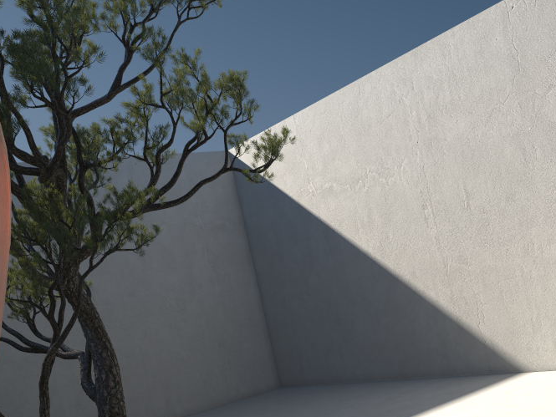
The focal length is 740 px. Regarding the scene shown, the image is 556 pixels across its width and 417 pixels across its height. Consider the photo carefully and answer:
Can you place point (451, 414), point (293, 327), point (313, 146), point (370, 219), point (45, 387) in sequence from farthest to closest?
point (293, 327) > point (313, 146) > point (370, 219) > point (451, 414) > point (45, 387)

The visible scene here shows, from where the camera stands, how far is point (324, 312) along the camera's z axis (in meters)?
7.49

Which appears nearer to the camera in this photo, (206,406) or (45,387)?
(45,387)

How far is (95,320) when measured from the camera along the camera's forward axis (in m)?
4.23

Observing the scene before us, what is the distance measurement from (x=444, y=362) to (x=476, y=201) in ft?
4.75

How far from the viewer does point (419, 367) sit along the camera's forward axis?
650 cm

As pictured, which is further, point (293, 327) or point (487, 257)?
point (293, 327)

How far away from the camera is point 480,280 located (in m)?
5.89

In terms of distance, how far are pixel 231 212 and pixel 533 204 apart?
12.6 feet

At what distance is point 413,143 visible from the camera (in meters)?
6.35

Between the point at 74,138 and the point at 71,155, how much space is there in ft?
3.16

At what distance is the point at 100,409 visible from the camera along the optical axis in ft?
13.2

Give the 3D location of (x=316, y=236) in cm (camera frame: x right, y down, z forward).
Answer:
(39, 28, 748)

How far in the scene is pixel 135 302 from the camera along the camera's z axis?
7.50 meters

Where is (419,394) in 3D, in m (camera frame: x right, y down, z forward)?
(1.11, 1.46, 5.65)

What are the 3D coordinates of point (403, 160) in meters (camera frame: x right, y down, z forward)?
(1.09, -0.42, 6.45)

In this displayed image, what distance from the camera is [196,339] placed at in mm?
7787

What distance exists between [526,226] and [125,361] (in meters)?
4.06

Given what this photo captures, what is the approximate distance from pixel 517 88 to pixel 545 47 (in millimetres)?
352

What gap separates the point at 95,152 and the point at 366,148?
8.38 ft

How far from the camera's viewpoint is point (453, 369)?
20.3ft

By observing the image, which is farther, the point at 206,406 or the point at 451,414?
the point at 206,406

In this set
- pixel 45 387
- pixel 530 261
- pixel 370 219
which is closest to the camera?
pixel 45 387
